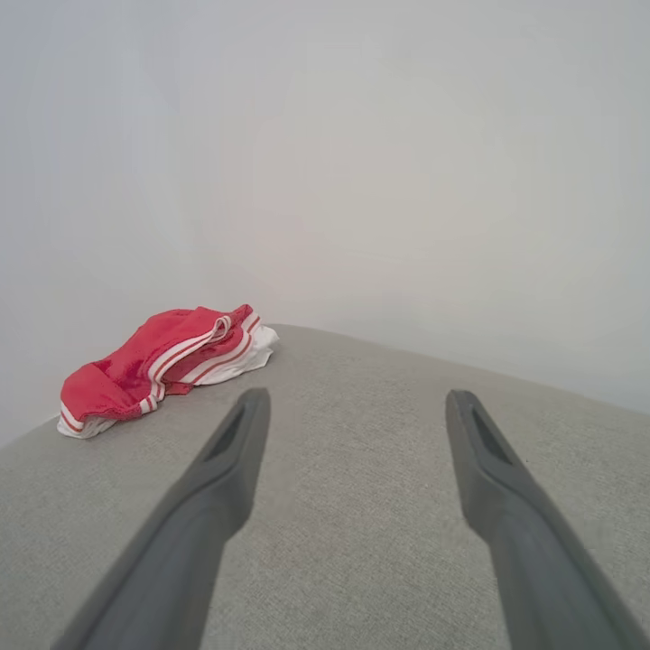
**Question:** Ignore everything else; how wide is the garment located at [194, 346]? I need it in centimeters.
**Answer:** Maybe 8.1 centimeters.

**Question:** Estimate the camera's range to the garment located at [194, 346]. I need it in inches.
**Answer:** Looks like 18.2 inches.

